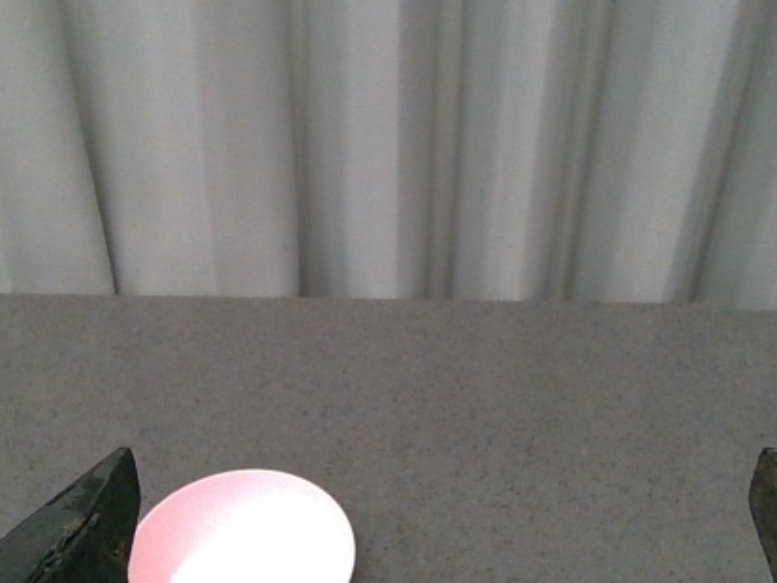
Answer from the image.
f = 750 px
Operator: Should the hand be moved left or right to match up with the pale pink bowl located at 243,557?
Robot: left
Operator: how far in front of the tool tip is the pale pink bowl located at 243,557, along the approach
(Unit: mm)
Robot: 232 millimetres
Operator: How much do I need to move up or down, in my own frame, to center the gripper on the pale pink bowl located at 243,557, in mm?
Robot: 287 millimetres down
